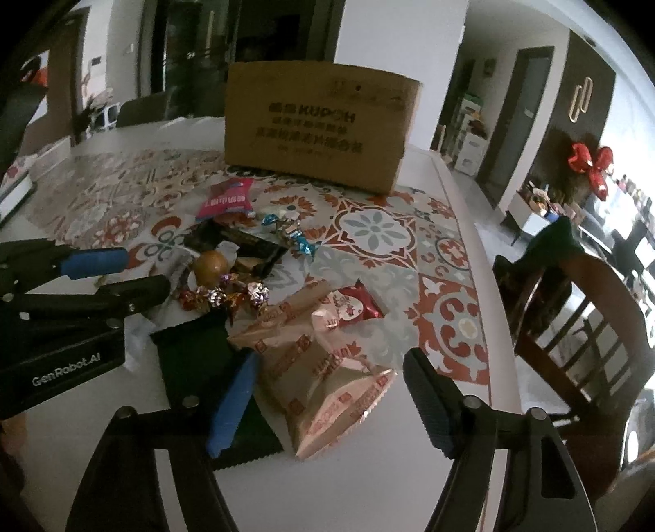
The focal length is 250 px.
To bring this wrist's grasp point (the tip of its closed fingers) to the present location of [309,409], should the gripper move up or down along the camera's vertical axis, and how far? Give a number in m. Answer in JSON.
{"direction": "down", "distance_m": 0.020}

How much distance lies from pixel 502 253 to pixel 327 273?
1987 millimetres

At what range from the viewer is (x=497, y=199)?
2.233 meters

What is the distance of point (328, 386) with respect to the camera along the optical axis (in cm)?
10.4

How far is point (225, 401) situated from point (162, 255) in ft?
0.570

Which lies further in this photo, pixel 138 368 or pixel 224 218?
pixel 224 218

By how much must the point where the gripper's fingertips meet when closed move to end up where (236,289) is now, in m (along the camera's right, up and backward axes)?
(-0.062, 0.031, -0.024)

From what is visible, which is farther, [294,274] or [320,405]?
[294,274]

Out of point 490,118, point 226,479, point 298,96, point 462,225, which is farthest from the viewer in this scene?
point 490,118

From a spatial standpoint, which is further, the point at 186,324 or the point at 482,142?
the point at 482,142

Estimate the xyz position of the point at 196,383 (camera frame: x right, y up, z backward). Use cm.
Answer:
(-7.3, -5.5, -11.5)

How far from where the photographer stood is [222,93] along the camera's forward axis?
1.207m

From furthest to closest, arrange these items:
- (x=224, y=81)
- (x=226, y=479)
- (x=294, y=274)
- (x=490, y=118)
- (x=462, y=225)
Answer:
1. (x=490, y=118)
2. (x=224, y=81)
3. (x=462, y=225)
4. (x=294, y=274)
5. (x=226, y=479)

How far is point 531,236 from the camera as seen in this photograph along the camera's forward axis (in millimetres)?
1641

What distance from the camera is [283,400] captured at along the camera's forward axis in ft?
0.350

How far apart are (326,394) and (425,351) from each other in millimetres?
90

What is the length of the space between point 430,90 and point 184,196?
4.247 feet

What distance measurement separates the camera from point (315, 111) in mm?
235

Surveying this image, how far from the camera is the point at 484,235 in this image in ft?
5.835

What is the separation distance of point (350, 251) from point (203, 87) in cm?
186.6

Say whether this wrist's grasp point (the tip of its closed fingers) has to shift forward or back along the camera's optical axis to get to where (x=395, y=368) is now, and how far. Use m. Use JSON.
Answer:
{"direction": "forward", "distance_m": 0.022}

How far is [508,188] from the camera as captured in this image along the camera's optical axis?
76.93 inches

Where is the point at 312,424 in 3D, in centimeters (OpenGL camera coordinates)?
(-0.9, -6.4, -10.0)

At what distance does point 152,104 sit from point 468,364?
1138mm

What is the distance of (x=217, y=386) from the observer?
7.8 centimetres

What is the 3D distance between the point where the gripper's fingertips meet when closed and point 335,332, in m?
0.014

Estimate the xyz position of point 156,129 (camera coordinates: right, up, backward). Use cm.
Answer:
(-52.3, 45.6, -51.2)
